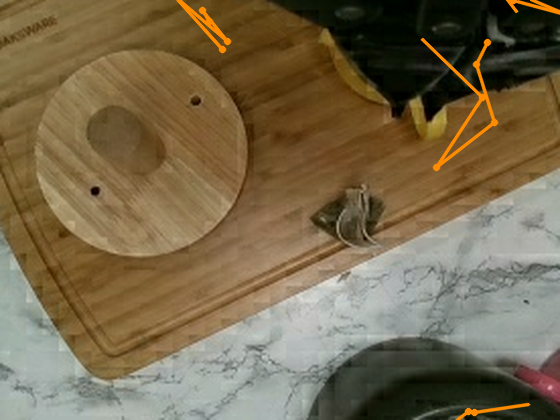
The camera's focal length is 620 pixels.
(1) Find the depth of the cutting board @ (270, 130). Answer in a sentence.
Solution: In camera coordinates, the cutting board @ (270, 130) has a depth of 45.5 cm.
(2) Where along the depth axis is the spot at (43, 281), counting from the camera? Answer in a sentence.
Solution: The distance from the camera to the spot at (43, 281) is 44.9 cm.
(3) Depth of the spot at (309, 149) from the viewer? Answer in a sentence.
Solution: The depth of the spot at (309, 149) is 45.4 cm.
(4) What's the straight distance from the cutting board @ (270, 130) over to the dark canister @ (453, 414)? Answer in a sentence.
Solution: The Euclidean distance from the cutting board @ (270, 130) to the dark canister @ (453, 414) measures 23.3 cm.
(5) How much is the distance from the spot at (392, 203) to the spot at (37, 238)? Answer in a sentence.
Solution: The real-world distance between the spot at (392, 203) and the spot at (37, 238) is approximately 25.5 cm.
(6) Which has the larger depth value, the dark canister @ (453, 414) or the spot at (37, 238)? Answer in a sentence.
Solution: As for the dark canister @ (453, 414) and the spot at (37, 238), the farther away is the spot at (37, 238).
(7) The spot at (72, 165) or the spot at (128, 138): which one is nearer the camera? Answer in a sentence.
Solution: Between the spot at (72, 165) and the spot at (128, 138), the one that comes first in depth is the spot at (128, 138).
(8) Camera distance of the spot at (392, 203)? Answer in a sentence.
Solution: The distance between the lens and the spot at (392, 203) is 45.4 cm.
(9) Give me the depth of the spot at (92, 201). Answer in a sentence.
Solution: The estimated depth of the spot at (92, 201) from the camera is 42.7 cm.
